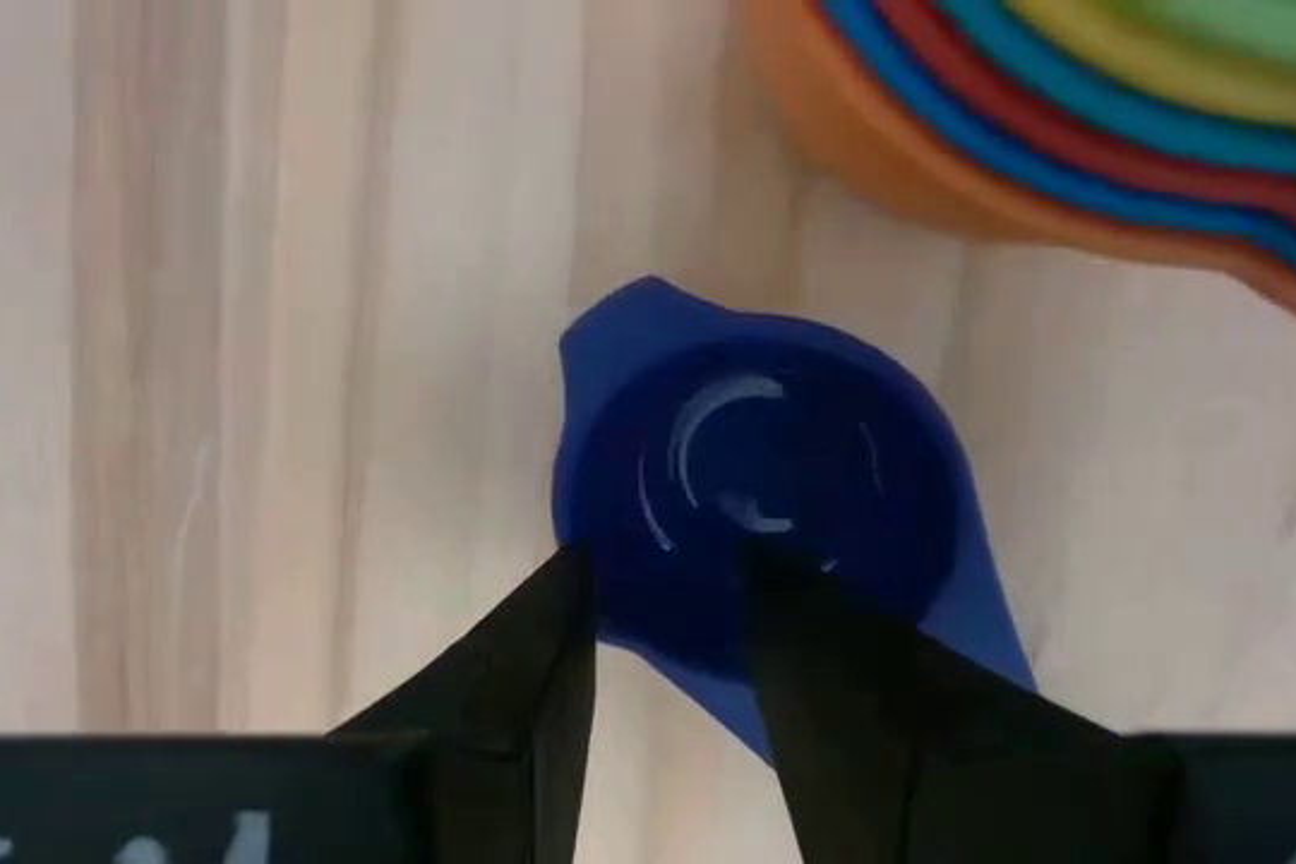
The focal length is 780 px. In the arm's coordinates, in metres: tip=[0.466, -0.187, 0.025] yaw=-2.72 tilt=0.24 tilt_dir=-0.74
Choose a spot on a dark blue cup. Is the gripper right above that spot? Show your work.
Dark blue cup: at (750, 430)
Going straight down, the gripper lands at: (677, 549)
Error right in the picture: about 0.010 m
Error up in the picture: about 0.018 m
Picture right, in the arm's axes = (cos(yaw), sin(yaw)) = (cos(-2.72), sin(-2.72)) = (-0.912, -0.409)
Picture up, in the arm's axes = (-sin(yaw), cos(yaw)) = (0.409, -0.912)
Move = error right * picture right + error up * picture up = 0.010 * (-0.912, -0.409) + 0.018 * (0.409, -0.912) = (-0.002, -0.021) m
New position = tip + move = (0.466, -0.187) + (-0.002, -0.021) = (0.464, -0.208) m
Length of the move = sqrt((-0.002)^2 + (-0.021)^2) = 0.021 m
Lined up (within 0.02 m)? 0.021 >= 0.02, so no
